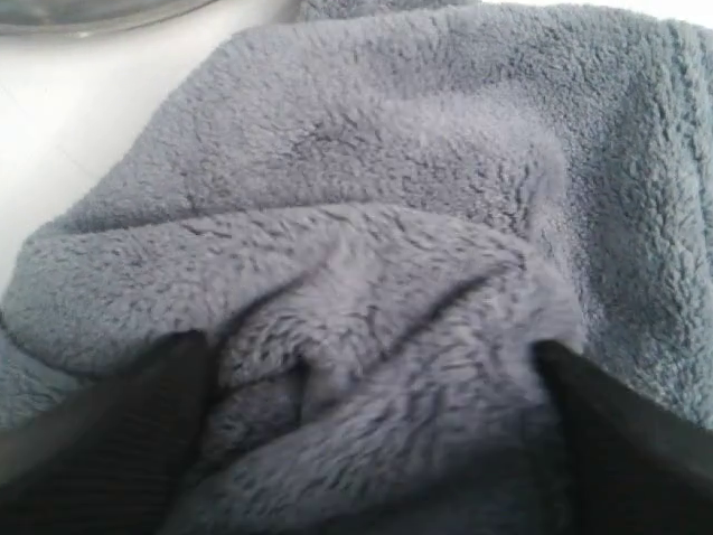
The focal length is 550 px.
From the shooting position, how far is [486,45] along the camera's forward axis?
5.54 inches

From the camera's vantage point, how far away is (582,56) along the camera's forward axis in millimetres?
140

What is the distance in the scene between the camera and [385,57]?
139mm

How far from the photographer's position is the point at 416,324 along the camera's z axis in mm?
109

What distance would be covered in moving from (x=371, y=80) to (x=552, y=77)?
0.151 ft

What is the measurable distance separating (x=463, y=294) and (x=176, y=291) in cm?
5.8

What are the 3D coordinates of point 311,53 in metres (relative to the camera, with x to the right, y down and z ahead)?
(-0.011, -0.054, 0.139)

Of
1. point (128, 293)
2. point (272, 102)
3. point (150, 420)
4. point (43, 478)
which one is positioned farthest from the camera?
point (272, 102)

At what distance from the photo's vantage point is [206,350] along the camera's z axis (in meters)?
0.116

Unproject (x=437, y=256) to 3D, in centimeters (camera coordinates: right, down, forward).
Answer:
(1.6, -0.2, 11.2)

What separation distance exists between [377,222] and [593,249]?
0.051m

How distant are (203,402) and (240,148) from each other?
5.8cm

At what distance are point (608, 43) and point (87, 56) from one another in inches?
6.51

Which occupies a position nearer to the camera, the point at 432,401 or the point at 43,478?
the point at 43,478

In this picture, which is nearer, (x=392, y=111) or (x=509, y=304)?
(x=509, y=304)

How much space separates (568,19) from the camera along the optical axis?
0.466ft

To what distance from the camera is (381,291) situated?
0.111 m

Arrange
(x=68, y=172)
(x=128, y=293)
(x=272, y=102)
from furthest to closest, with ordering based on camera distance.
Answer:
(x=68, y=172) > (x=272, y=102) > (x=128, y=293)

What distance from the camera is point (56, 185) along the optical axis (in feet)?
0.629

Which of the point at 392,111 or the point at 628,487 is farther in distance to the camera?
the point at 392,111

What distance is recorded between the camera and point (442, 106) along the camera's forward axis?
0.451ft

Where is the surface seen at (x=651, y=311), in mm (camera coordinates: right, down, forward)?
(62, 9, 117)

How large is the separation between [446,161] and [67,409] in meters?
0.091
